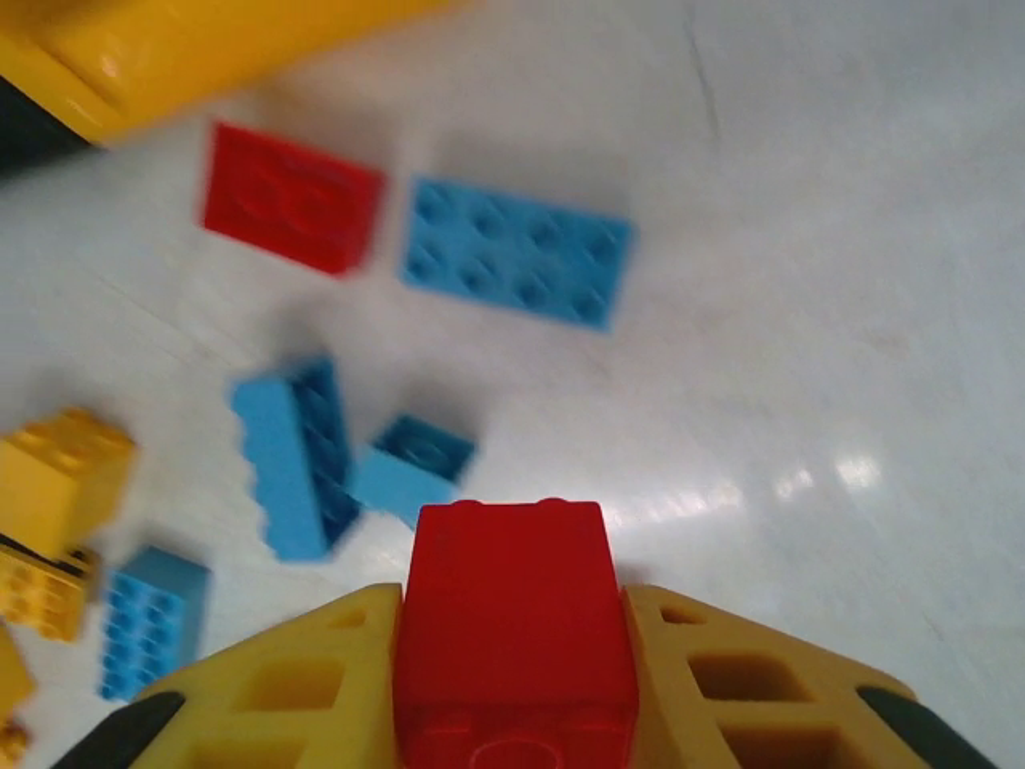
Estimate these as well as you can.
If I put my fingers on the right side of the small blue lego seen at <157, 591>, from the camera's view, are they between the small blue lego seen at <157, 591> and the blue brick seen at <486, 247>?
yes
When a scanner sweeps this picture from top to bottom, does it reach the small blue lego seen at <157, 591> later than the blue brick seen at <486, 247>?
yes
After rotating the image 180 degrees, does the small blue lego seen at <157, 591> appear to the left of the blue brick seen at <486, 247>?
no
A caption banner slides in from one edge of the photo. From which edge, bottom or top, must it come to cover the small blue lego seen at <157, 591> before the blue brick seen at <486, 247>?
bottom
